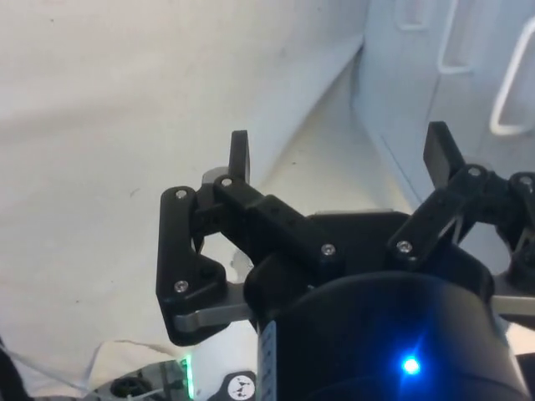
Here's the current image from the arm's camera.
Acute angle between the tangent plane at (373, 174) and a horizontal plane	0 degrees
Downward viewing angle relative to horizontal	49 degrees
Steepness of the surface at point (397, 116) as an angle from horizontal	90 degrees
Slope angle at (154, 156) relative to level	1 degree
